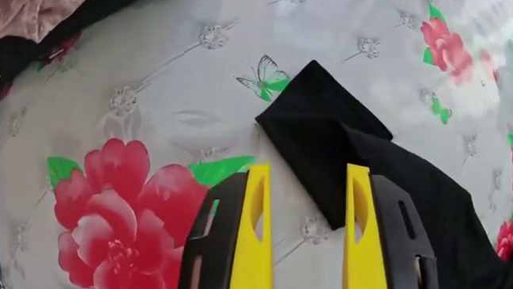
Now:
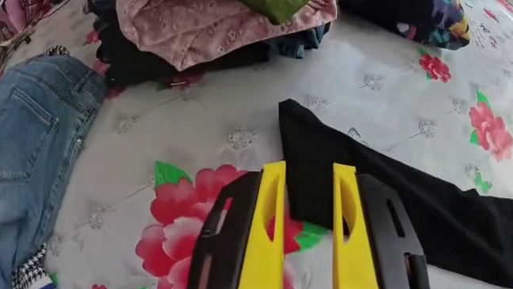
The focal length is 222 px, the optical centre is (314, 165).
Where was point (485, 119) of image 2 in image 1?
[440, 35]
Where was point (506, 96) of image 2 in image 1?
[463, 13]
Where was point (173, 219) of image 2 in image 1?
[76, 221]
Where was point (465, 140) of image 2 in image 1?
[418, 60]
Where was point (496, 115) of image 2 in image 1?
[452, 32]
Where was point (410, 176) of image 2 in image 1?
[349, 109]
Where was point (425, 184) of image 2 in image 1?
[369, 116]
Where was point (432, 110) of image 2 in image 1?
[374, 24]
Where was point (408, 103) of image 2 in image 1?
[341, 16]
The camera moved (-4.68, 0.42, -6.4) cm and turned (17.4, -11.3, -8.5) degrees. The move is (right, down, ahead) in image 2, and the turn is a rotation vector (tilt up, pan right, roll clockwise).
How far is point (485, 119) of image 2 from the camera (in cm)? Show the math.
Match in image 1: (440, 35)
Lens distortion: too large to triangulate
Depth by eye ≈ 37.4 cm
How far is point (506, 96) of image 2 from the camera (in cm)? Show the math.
Match in image 1: (463, 13)
Lens distortion: too large to triangulate
Depth by eye ≈ 42.7 cm
